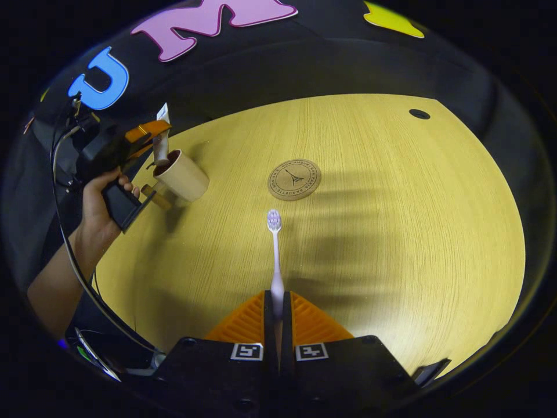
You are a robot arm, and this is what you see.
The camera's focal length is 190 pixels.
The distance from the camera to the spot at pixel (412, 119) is thirty-one centimetres.
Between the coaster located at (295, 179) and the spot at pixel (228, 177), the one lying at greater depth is the spot at pixel (228, 177).
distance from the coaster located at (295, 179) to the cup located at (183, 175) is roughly twenty-one centimetres
